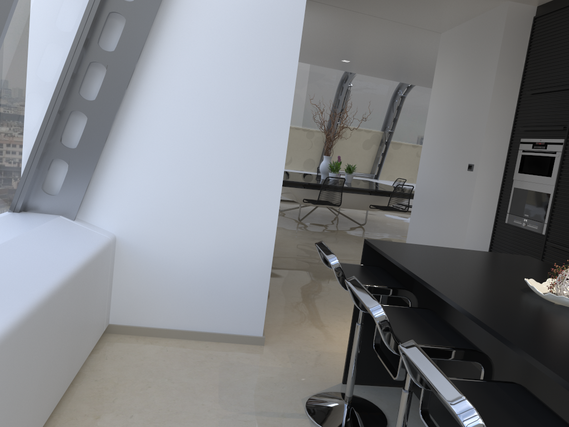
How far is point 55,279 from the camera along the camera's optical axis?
2.04 metres

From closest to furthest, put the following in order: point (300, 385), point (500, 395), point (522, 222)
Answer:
point (500, 395) → point (300, 385) → point (522, 222)

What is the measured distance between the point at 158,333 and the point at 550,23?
4240 millimetres

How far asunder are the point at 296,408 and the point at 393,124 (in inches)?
404

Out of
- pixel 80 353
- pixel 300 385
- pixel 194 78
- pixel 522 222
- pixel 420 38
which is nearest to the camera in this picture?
pixel 80 353

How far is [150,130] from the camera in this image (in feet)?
9.69

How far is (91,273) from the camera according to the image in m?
2.53

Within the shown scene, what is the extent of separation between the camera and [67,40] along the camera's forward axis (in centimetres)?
254

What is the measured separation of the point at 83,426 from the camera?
2.13 metres

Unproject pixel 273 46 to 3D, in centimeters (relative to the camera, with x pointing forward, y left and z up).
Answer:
(296, 7, 100)

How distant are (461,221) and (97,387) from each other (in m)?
3.86

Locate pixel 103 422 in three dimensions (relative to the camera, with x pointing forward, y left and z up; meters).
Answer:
(2.18, 0.80, -0.93)

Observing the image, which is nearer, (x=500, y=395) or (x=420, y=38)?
(x=500, y=395)

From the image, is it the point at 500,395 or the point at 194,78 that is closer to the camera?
the point at 500,395

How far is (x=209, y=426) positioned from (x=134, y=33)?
6.94 feet

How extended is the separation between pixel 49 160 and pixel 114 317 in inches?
40.7

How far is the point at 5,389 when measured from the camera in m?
1.58

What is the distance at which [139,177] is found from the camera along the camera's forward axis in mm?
2991

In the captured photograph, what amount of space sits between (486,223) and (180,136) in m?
3.35

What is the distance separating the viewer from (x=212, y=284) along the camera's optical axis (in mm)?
3140

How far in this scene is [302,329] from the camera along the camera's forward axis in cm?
360

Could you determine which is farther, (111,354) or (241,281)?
(241,281)

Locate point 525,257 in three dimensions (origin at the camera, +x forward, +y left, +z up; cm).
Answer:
(283, -139, -25)
